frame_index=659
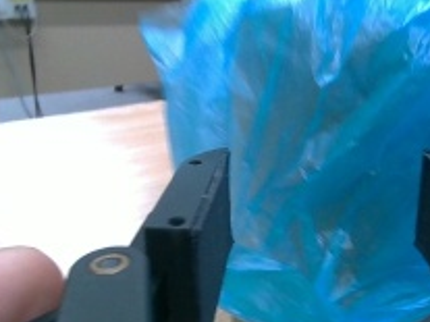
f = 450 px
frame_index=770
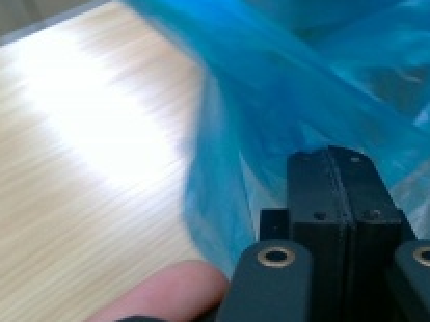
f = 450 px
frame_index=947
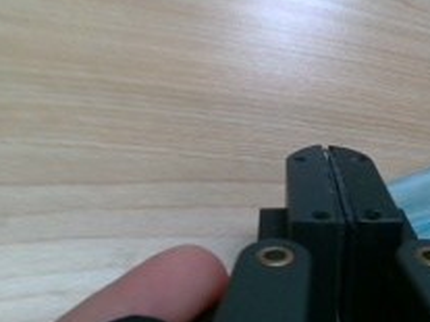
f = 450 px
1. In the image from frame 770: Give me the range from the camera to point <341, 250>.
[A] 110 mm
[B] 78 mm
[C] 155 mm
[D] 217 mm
B
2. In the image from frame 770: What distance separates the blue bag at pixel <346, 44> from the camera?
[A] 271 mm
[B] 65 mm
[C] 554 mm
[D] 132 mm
D
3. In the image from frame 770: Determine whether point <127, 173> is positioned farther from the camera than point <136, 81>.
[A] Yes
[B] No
B
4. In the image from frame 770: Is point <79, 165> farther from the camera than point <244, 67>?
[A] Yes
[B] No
A
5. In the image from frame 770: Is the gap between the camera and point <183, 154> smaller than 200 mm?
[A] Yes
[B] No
B
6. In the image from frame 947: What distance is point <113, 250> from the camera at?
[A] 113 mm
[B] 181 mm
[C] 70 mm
A
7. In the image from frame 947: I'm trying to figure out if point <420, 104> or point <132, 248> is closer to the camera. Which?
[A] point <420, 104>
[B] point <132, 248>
B
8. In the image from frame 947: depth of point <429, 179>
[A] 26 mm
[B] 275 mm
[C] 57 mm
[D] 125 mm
D
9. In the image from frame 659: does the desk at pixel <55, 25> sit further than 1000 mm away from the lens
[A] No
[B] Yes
B
